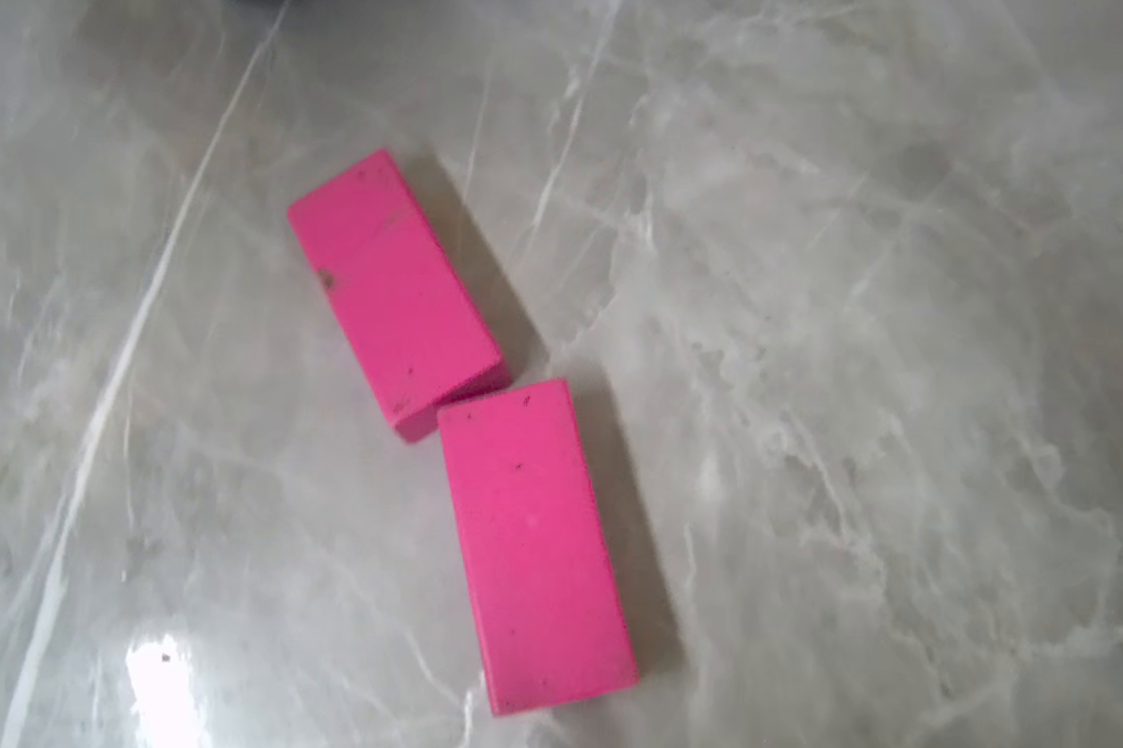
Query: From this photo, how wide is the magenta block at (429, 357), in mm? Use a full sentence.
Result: The span of the magenta block at (429, 357) from edge to edge is 28 millimetres.
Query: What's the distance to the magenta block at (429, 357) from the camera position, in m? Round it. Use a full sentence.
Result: The depth of the magenta block at (429, 357) is 0.15 metres.
